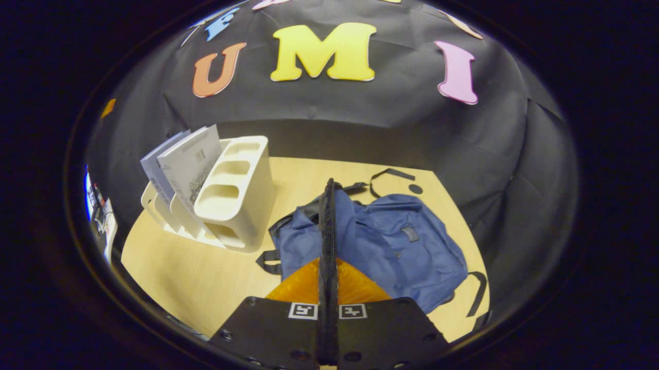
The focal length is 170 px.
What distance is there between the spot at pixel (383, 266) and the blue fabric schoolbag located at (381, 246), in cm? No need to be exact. 5 cm
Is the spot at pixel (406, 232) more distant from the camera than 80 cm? no
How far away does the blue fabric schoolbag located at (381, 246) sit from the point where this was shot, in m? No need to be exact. 0.31 m
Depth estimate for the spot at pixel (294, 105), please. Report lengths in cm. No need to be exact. 52 cm
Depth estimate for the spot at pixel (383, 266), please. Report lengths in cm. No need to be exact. 28 cm
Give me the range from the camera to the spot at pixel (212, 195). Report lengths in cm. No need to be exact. 30 cm
